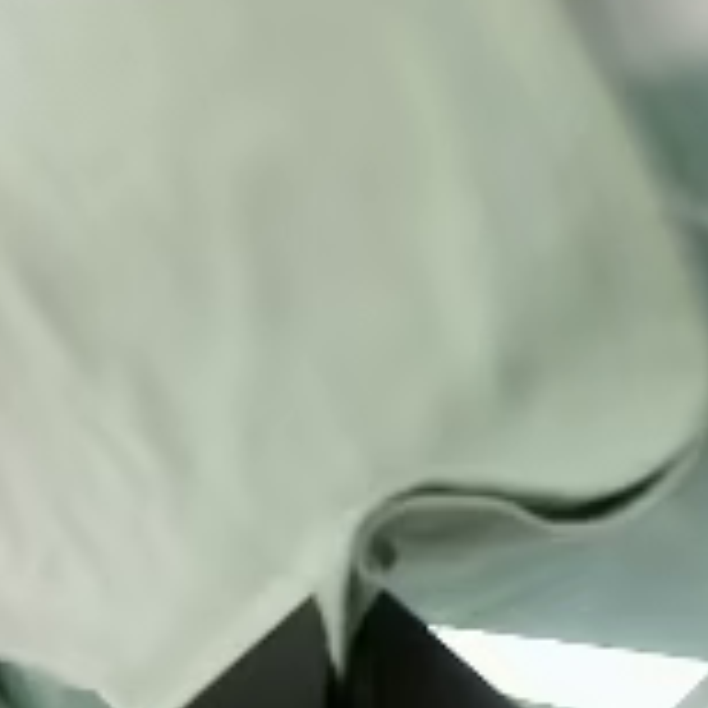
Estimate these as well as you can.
how much deeper in the frame is the surface at [590, 705] than the surface at [659, 121]
Tell me briefly.

Around 1.8 inches, I think.

How far away from the viewer does the surface at [673, 39] sit? Tell me briefly.

Approximately 5.9 inches.

Which of the surface at [678, 576] and the surface at [682, 43] is at the front, depth-wise? Answer in a sentence.

The surface at [682, 43] is closer to the camera.

Less than 20 inches between the lens and the surface at [632, 595]?

yes

Give the depth of the surface at [645, 668] relative to the camera. Answer in a sentence.

It's 7.6 inches away.

Not the pixel distance, the real one: how far is the surface at [659, 121] from the surface at [590, 705]? Tell me briefly.

About 4.4 inches.

